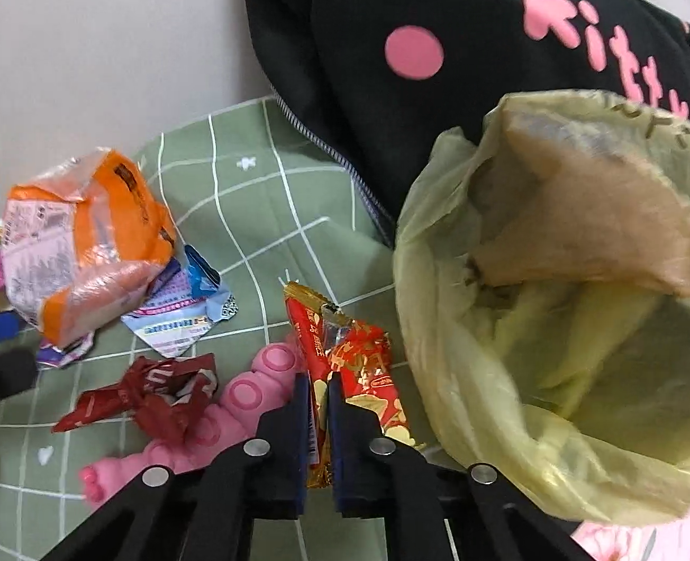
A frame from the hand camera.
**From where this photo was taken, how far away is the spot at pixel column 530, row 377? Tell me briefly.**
The camera is 9.4 cm from the spot at pixel column 530, row 377.

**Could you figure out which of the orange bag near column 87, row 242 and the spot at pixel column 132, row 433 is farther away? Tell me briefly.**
It would be the orange bag near column 87, row 242.

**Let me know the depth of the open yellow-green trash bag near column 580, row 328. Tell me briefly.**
The open yellow-green trash bag near column 580, row 328 sits about 7.3 cm away.

